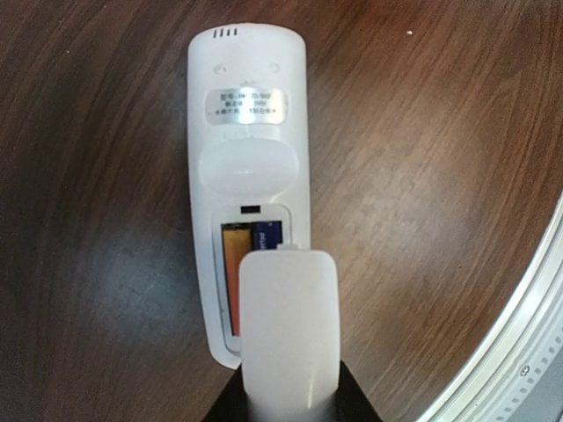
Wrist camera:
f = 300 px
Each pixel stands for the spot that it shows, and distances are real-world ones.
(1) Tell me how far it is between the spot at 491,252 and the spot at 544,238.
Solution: That's roughly 0.058 m.
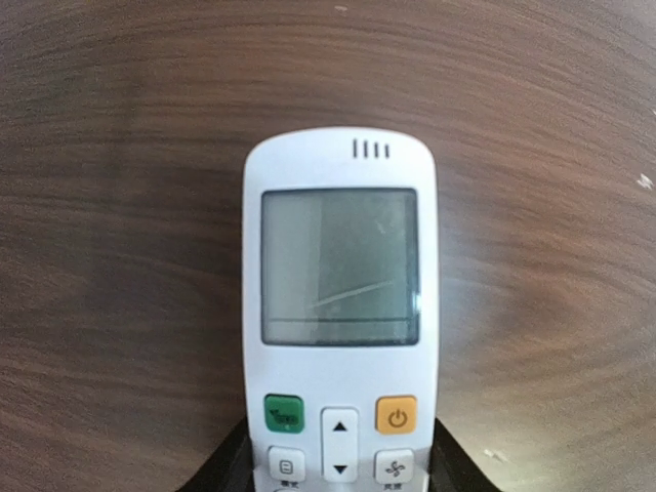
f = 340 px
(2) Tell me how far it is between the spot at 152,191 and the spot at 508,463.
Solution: That's roughly 0.163 m.
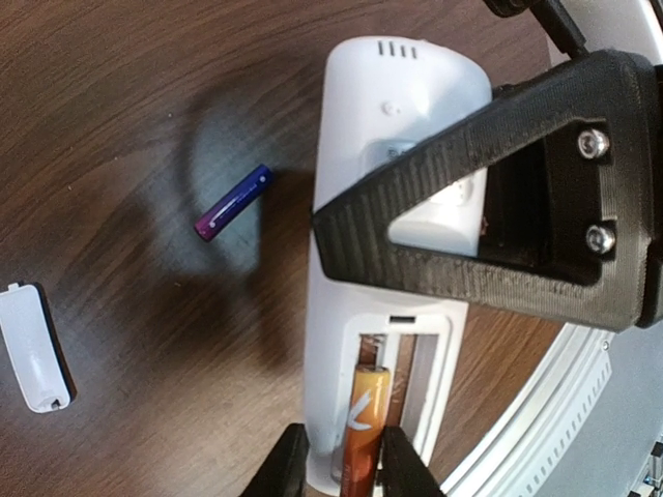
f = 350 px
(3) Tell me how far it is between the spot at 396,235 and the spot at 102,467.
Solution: That's roughly 0.184 m.
